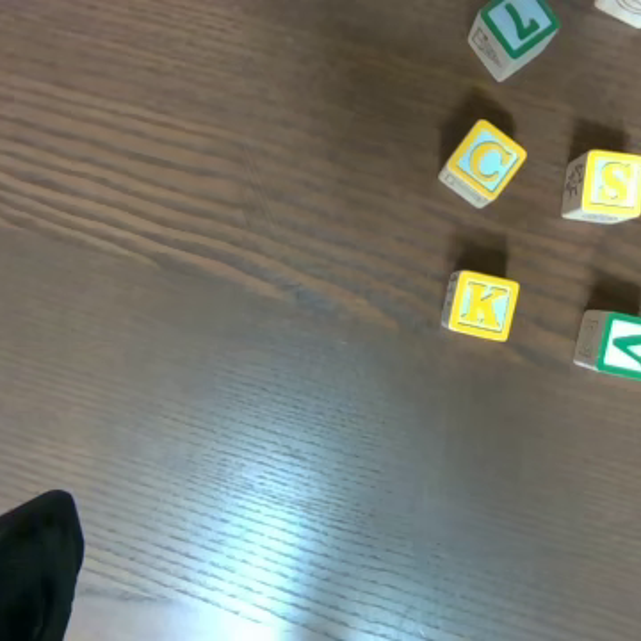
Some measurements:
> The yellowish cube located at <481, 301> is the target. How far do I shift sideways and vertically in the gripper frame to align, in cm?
right by 6.0 centimetres, then down by 4.5 centimetres
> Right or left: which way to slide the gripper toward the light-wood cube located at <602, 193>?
right
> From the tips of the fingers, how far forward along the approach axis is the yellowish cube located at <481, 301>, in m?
0.190 metres
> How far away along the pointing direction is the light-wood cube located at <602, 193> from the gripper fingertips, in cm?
21.1 centimetres
